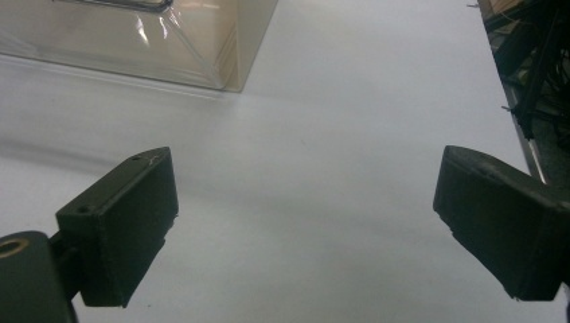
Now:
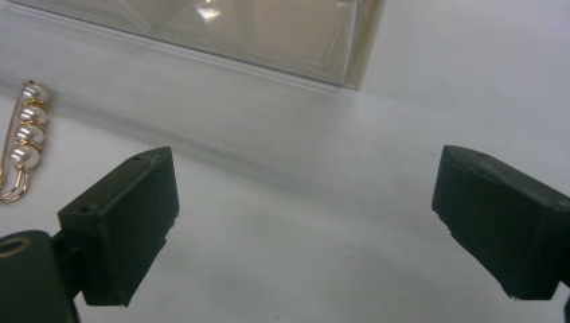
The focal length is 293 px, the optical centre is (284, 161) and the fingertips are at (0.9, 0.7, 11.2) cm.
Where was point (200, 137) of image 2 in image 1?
[87, 150]
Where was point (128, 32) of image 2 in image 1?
[16, 56]
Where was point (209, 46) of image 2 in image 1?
[98, 64]
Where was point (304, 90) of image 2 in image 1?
[189, 97]
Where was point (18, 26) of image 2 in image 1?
out of view
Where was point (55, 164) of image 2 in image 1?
out of view
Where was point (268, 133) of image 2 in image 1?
[153, 140]
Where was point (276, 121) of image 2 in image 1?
[161, 128]
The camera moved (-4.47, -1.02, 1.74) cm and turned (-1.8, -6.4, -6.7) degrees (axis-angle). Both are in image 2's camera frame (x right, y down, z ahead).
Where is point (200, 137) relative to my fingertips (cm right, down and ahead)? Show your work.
In image 1: (87, 150)
Lens distortion: small
With the camera's turn undone = (87, 150) rotated by (1.8, 6.4, 6.7) degrees = (134, 122)
Disparity in x = 134 − 200 = -66 px
Pixels from centre = 134 − 284 = -150 px
Depth = (focal length × move right − pixels from centre × move ahead) / disparity = (293 × (-4.47) − (-150) × 1.74) / (-66) = (-1309.71 − (-261)) / (-66) = -1048.71 / (-66) = 15.9 cm
Right of the camera = (x − centre x) × depth / focal length = (200 − 284) × 15.9 / 293 = -4.6 cm
Down from the camera = (y − centre y) × depth / focal length = (137 − 161) × 15.9 / 293 = -1.3 cm
From the fingertips = (right, down, depth) − fingertips = (-4.6, -1.3, 15.9) − (0.9, 0.7, 11.2) = (-5.5, -2.0, 4.7) cm
Between the fingers? no
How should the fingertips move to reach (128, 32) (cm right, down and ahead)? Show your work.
In image 1: (16, 56)
Lens distortion: small
With the camera's turn undone = (16, 56) rotated by (1.8, 6.4, 6.7) degrees = (81, 28)
Disparity in x = 81 − 128 = -47 px
Pixels from centre = 81 − 284 = -203 px
Depth = (focal length × move right − pixels from centre × move ahead) / disparity = (293 × (-4.47) − (-203) × 1.74) / (-47) = (-1309.71 − (-353.22)) / (-47) = -956.49 / (-47) = 20.4 cm
Right of the camera = (x − centre x) × depth / focal length = (128 − 284) × 20.4 / 293 = -10.9 cm
Down from the camera = (y − centre y) × depth / focal length = (32 − 161) × 20.4 / 293 = -9.0 cm
From the fingertips = (right, down, depth) − fingertips = (-10.9, -9.0, 20.4) − (0.9, 0.7, 11.2) = (-11.8, -9.7, 9.2) cm
Between the fingers? no
